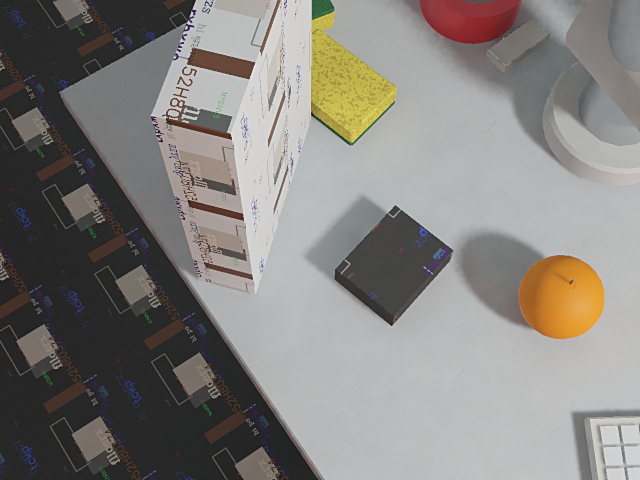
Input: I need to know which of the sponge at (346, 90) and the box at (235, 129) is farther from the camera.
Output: Looks like the sponge.
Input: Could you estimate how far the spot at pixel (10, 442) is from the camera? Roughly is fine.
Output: Depth: 159 cm.
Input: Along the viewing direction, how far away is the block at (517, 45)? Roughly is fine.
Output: Around 106 cm.
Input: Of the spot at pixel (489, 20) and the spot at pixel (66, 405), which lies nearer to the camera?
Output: That would be the spot at pixel (489, 20).
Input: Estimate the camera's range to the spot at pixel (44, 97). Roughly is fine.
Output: I'd estimate 184 cm.
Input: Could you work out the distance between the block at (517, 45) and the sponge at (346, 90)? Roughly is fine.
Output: Close to 20 cm.
